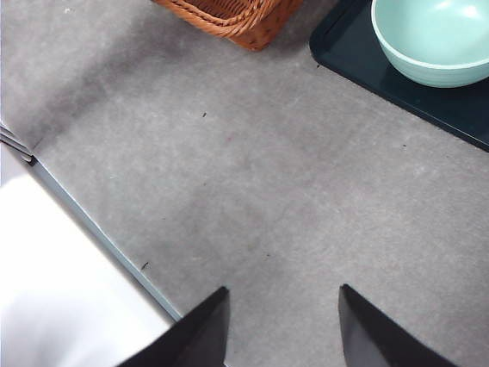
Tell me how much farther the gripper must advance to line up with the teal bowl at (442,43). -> About 10.2 inches
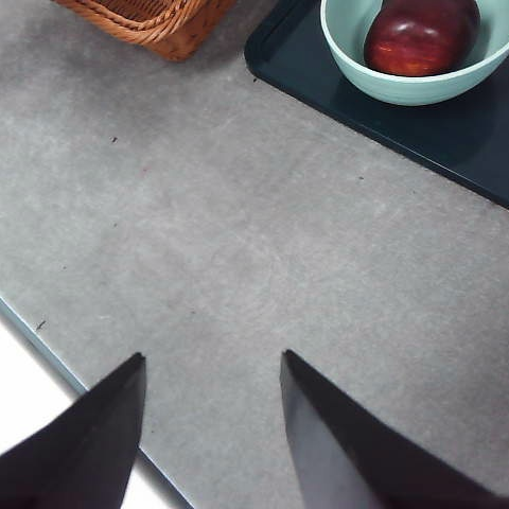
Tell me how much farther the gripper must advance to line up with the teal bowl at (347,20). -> About 9.8 inches
